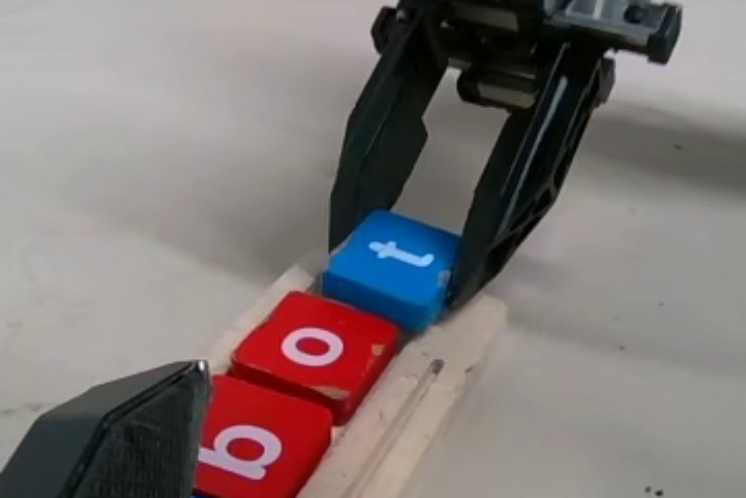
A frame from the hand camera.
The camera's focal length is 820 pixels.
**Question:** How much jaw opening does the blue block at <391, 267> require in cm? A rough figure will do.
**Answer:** 3 centimetres

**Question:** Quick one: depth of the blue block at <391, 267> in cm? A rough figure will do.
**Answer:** 21 centimetres

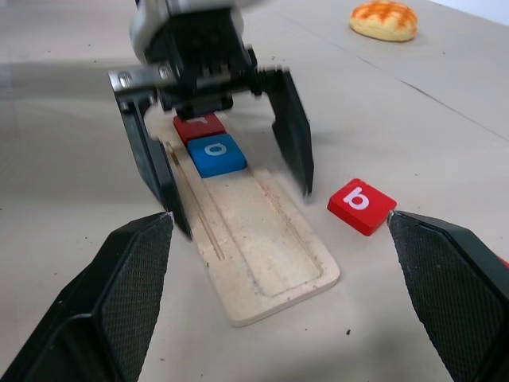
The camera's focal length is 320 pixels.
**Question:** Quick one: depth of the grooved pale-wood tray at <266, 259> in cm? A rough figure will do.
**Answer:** 16 centimetres

